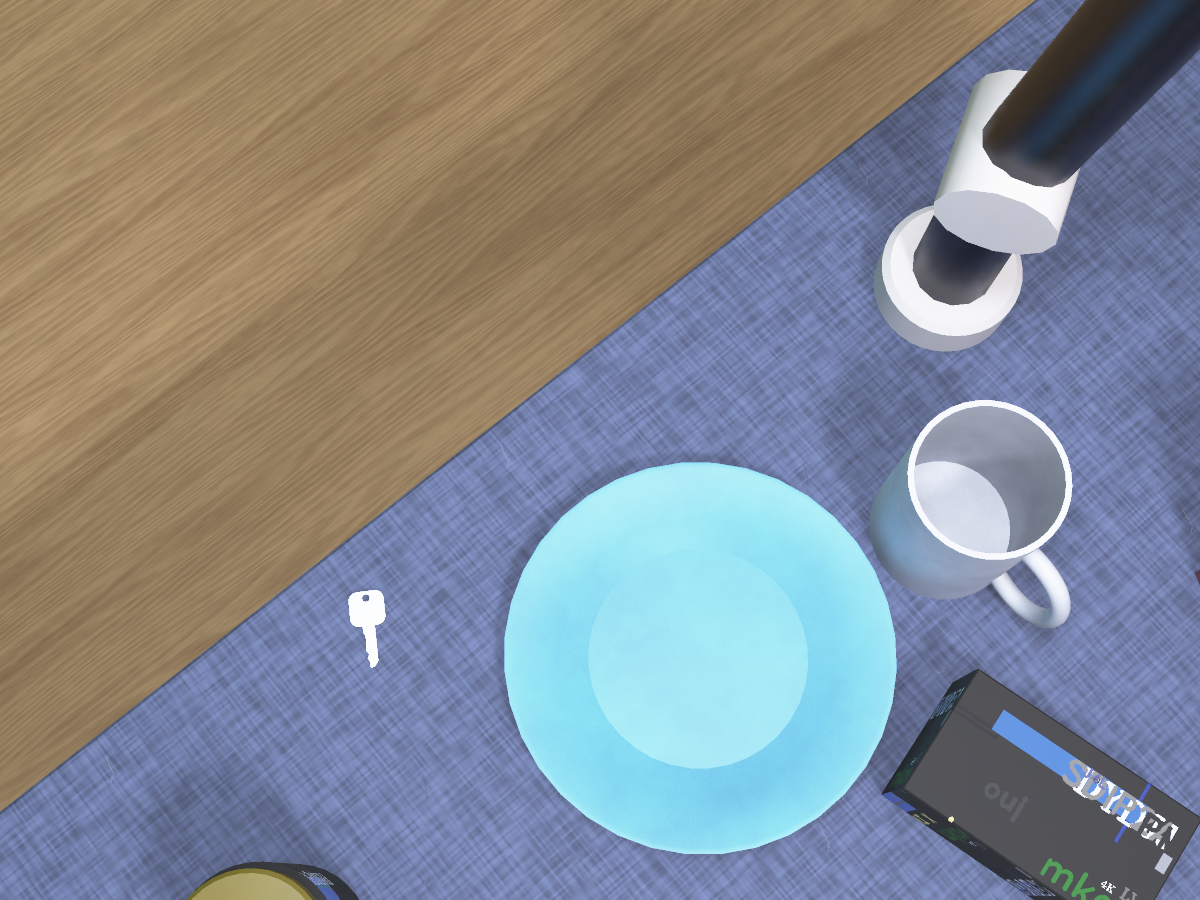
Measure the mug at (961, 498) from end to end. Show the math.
Physical size ≈ 8.8 cm
Endpoints: (887, 478), (1060, 525)
Apparent size = √((1060 − 887)² + (525 − 478)²) = 179 px
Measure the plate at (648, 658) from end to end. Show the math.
Physical size ≈ 20.3 cm
Endpoints: (504, 658), (895, 658)
Apparent size = 895 − 504 = 391 px
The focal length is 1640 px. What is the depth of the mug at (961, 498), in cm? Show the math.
Distance = focal length × physical size ÷ apparent size = 1640 × 8.8 ÷ 179 = 80.6 cm
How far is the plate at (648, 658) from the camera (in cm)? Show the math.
Distance = focal length × physical size ÷ apparent size = 1640 × 20.3 ÷ 391 = 85.1 cm
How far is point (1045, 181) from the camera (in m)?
0.73
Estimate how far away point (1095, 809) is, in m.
0.79
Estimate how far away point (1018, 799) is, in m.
0.80
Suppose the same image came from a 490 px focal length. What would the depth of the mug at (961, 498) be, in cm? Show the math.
Distance = focal length × physical size ÷ apparent size = 490 × 8.8 ÷ 179 = 24.1 cm
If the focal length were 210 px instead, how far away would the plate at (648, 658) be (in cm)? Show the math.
Distance = focal length × physical size ÷ apparent size = 210 × 20.3 ÷ 391 = 10.9 cm
